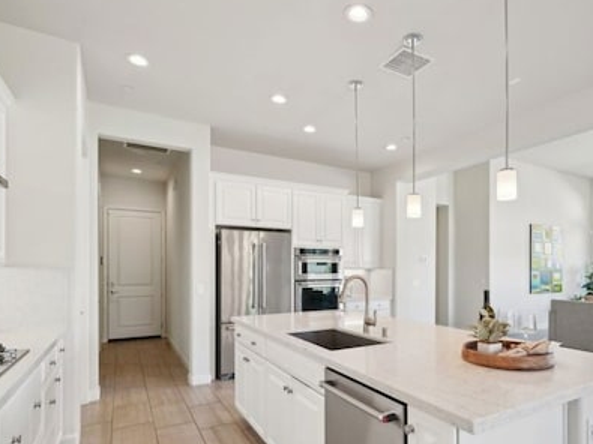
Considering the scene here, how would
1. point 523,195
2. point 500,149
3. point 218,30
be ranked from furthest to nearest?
point 523,195, point 500,149, point 218,30

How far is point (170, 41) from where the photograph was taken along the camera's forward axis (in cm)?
308

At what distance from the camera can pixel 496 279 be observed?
6349 millimetres

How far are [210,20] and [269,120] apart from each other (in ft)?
5.87

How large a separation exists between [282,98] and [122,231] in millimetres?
4737

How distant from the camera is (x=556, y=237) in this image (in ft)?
23.6

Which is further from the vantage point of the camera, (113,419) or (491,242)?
(491,242)

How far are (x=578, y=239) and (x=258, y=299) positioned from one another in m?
7.46

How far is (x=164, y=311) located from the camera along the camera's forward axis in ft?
24.3

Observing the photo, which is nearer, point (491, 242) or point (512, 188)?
point (512, 188)

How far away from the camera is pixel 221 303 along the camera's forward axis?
4.64m

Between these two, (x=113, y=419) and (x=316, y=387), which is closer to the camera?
(x=316, y=387)

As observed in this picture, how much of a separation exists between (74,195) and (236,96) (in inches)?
66.0

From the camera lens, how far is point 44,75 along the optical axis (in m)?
3.17

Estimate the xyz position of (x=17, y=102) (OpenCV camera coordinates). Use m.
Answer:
(-1.87, -0.80, 3.11)

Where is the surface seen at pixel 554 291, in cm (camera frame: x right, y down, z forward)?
(552, 148, 711)

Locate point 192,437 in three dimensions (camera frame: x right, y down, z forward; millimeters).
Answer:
(-772, 1683, 3005)

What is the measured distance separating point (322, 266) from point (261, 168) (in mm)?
1766

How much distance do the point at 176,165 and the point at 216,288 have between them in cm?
227

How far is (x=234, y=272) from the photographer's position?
15.5 ft

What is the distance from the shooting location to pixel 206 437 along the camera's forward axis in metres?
2.99

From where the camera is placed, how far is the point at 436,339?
2.13m

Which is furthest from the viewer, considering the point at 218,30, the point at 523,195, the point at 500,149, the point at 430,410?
the point at 523,195
